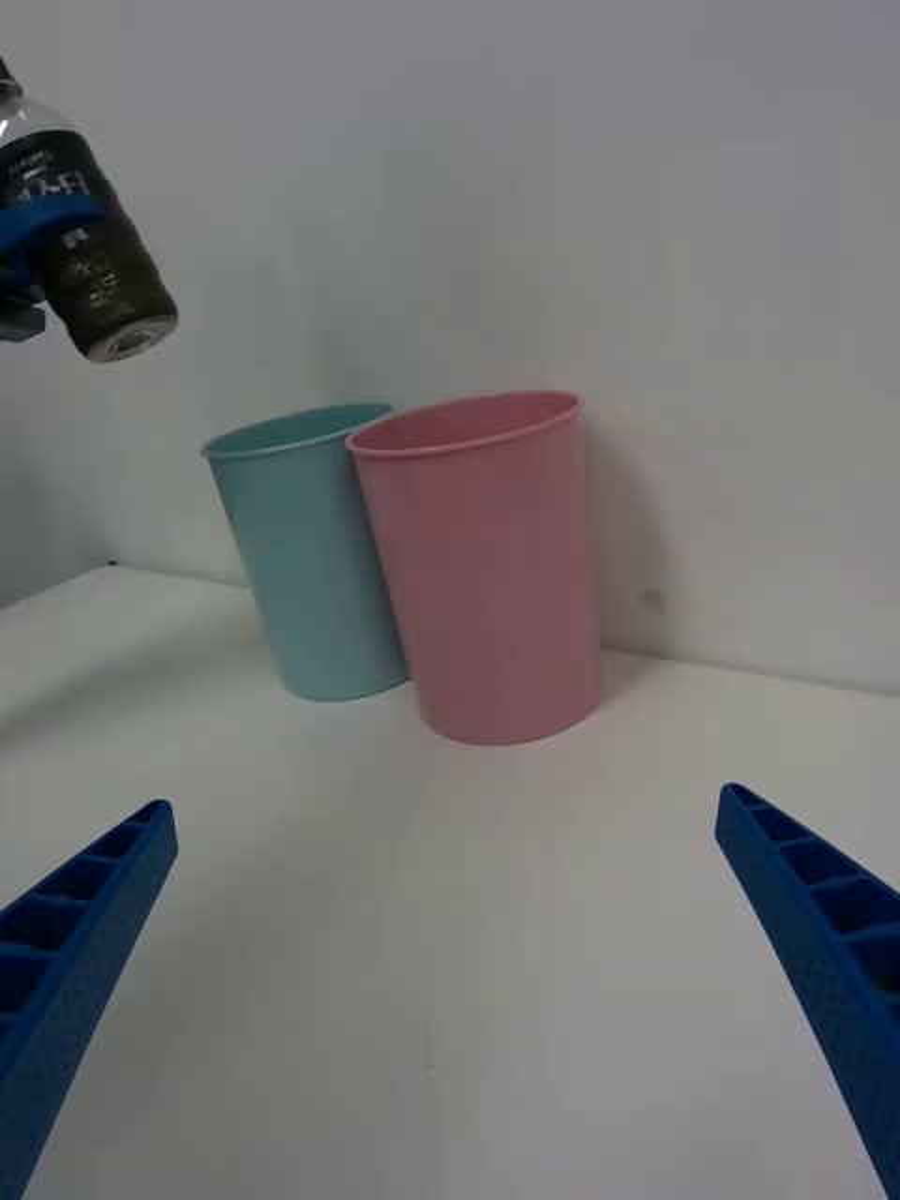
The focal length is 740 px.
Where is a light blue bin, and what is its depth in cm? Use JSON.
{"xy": [312, 552], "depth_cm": 56.9}
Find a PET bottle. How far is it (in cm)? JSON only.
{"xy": [87, 242], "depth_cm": 35.9}
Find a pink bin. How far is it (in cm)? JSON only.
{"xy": [492, 563], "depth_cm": 46.9}
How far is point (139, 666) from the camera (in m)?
0.78
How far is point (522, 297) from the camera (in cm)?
54.7
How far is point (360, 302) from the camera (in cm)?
63.7
